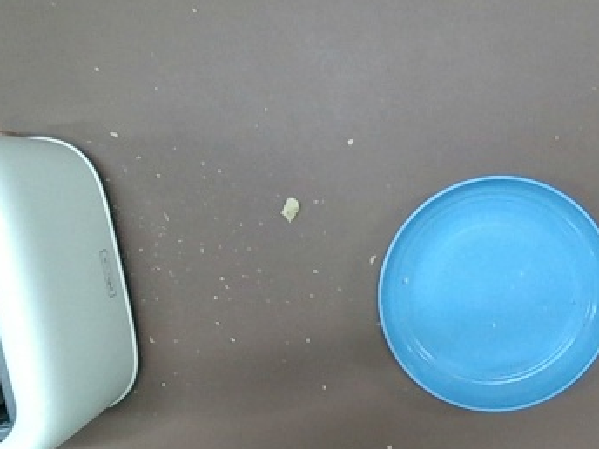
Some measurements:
1. 30 centimetres — is the spot at pixel x=399, y=355 closer than that to the camera? (yes/no)
No.
2. Estimate how far from the lens the spot at pixel x=157, y=181 is. Give it in cm.
59 centimetres.
3. The spot at pixel x=592, y=265 and the spot at pixel x=507, y=18: distance in cm?
22 centimetres.
